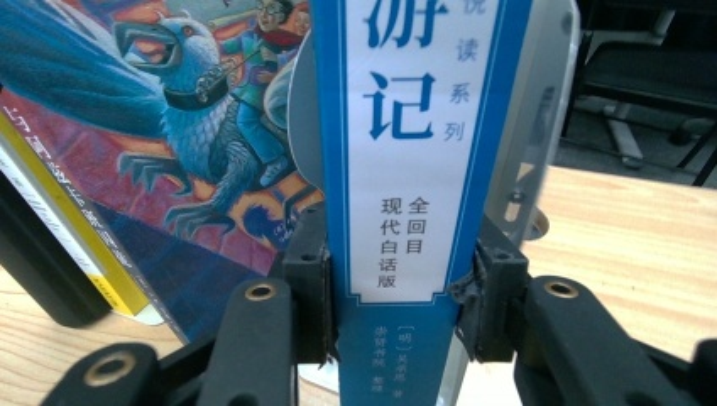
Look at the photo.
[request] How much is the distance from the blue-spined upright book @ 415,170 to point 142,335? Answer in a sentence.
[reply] They're about 22.2 cm apart.
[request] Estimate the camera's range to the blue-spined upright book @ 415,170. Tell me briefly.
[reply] 6.3 cm, roughly.
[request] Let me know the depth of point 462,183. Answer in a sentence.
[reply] That's 6.5 cm.
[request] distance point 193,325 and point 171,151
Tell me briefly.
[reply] Looks like 8.1 cm.
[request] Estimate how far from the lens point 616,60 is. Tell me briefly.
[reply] Estimated at 116.7 cm.
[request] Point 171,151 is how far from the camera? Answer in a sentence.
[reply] It's about 15.5 cm away.
